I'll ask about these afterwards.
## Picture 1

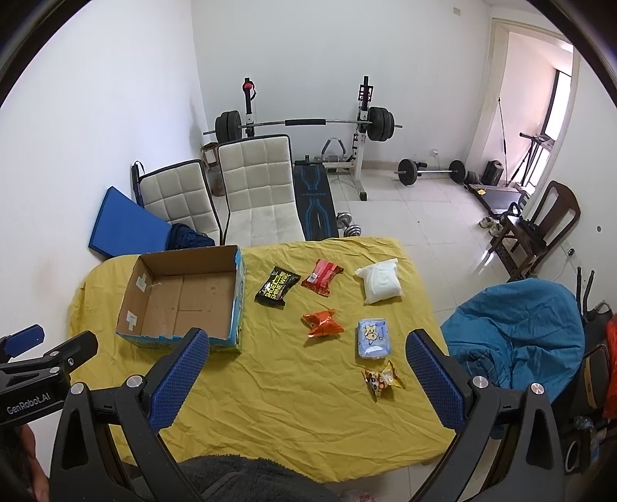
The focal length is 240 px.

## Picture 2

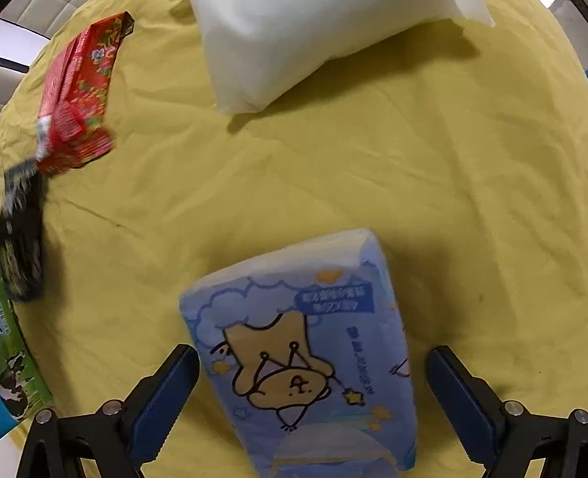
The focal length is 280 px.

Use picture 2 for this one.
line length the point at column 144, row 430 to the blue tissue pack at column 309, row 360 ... 61 mm
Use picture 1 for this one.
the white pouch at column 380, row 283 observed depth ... 610 mm
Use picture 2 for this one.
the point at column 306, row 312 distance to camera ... 88 mm
